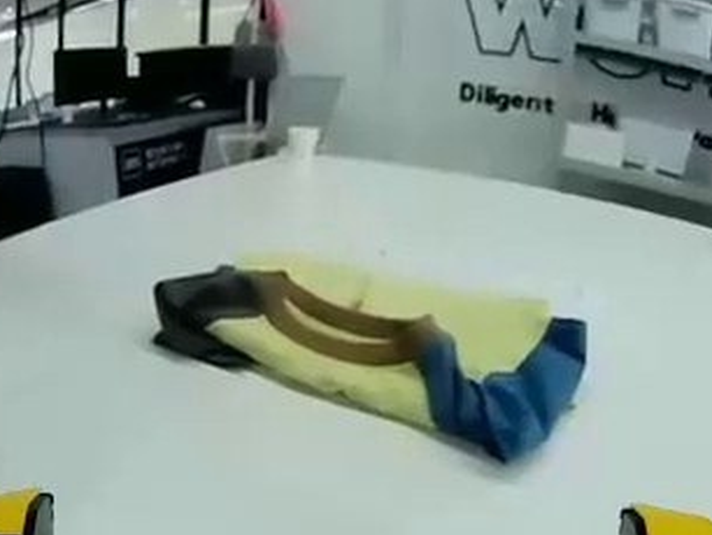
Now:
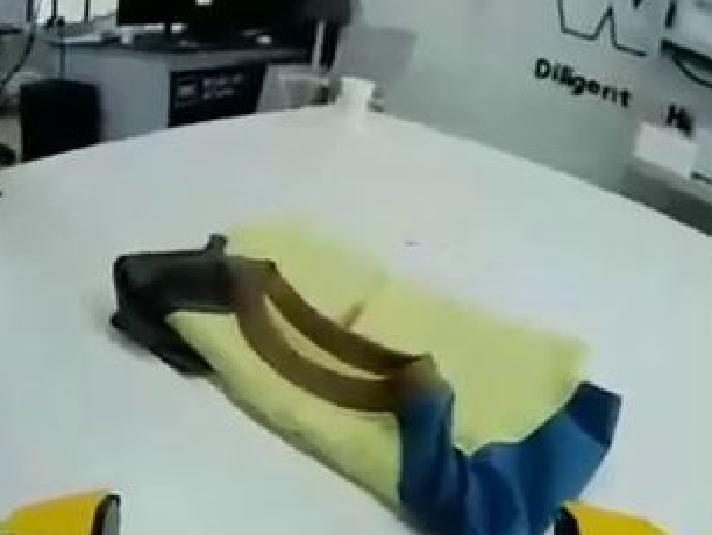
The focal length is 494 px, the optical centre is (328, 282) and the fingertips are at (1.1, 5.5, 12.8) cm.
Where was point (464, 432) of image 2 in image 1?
[470, 366]
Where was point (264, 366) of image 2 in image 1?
[299, 348]
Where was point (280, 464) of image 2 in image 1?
[322, 418]
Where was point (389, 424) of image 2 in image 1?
[411, 371]
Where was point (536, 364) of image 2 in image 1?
[512, 315]
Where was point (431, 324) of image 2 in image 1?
[421, 298]
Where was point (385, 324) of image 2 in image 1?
[384, 302]
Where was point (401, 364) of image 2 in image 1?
[407, 326]
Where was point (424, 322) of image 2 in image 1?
[415, 300]
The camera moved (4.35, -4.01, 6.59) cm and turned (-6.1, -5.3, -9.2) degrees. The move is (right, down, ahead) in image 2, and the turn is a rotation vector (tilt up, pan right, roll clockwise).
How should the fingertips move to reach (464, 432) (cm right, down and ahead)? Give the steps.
Match in image 1: (470, 366)
Lens distortion: small
Without the rotation = (470, 366) rotated by (6.1, 5.3, 9.2) degrees = (507, 340)
Parallax in y = 340 - 432 = -92 px
Pixels from centre = 340 - 282 = 58 px
Depth = (focal length × move down - pixels from centre × move ahead) / parallax = (494 × (-4.01) - 58 × 6.59) / (-92) = (-1980.94 - 382.22) / (-92) = -2363.16 / (-92) = 25.7 cm
Right of the camera ≈ 7.5 cm
Down from the camera ≈ 8.3 cm
Offset = (right, down, depth) - fingertips = (7.5, 8.3, 25.7) - (1.1, 5.5, 12.8) = (6.4, 2.8, 12.9) cm
Would the fingertips close on that exact spot? no
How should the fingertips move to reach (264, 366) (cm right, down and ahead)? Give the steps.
Match in image 1: (299, 348)
Lens distortion: small
Without the rotation = (299, 348) rotated by (6.1, 5.3, 9.2) degrees = (339, 293)
Parallax in x = 339 - 264 = 75 px
Pixels from centre = 339 - 328 = 11 px
Depth = (focal length × move right - pixels from centre × move ahead) / parallax = (494 × 4.35 - 11 × 6.59) / 75 = (2148.9 - 72.49) / 75 = 2076.41 / 75 = 27.7 cm
Right of the camera = (x - centre x) × depth / focal length = (264 - 328) × 27.7 / 494 = -3.6 cm
Down from the camera = (y - centre y) × depth / focal length = (366 - 282) × 27.7 / 494 = 4.7 cm
Offset = (right, down, depth) - fingertips = (-3.6, 4.7, 27.7) - (1.1, 5.5, 12.8) = (-4.7, -0.8, 14.9) cm
Would the fingertips close on that exact spot? no
